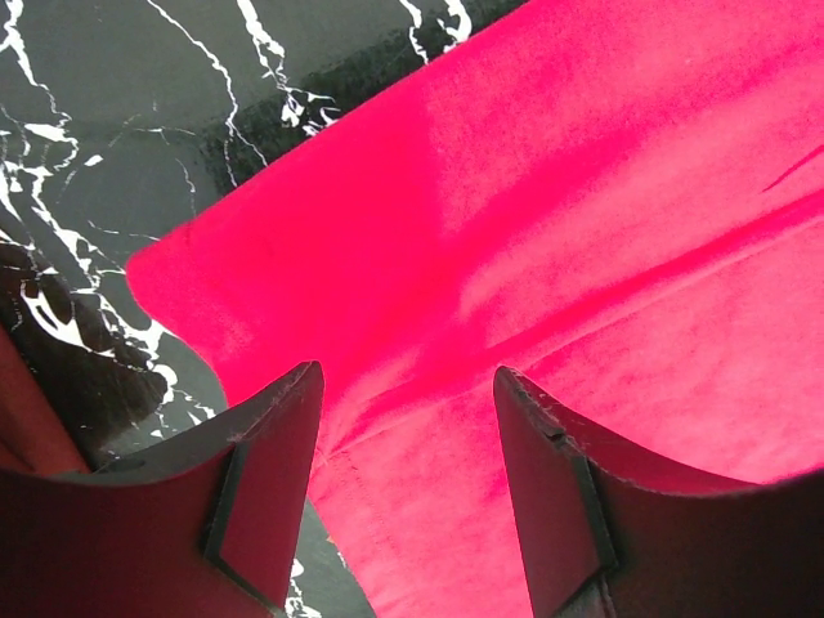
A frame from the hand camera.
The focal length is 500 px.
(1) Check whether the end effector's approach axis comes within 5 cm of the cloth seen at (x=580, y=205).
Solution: no
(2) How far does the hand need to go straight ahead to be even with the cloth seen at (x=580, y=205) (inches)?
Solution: 2.4 in
